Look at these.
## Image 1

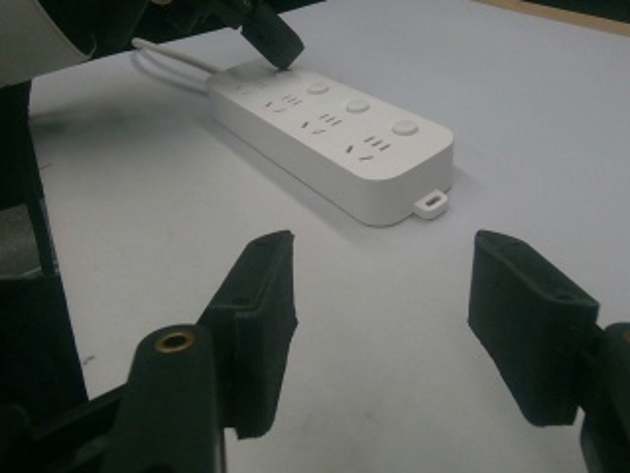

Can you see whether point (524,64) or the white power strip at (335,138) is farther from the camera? point (524,64)
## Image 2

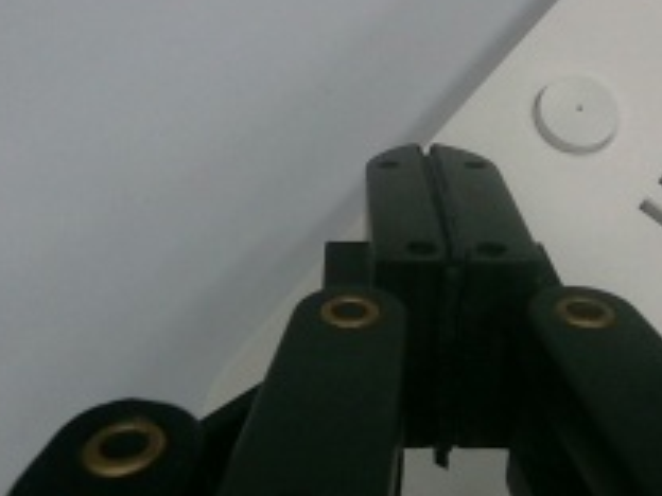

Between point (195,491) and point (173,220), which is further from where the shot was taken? point (173,220)
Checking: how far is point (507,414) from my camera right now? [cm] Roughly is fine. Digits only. 8
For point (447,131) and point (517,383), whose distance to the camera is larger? point (447,131)
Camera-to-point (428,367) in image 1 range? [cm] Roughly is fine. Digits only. 17
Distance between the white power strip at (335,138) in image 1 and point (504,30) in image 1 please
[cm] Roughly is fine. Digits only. 31
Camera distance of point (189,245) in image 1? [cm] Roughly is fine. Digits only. 24
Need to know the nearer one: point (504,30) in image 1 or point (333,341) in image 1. point (333,341) in image 1
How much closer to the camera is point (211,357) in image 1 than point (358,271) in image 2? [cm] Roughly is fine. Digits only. 2
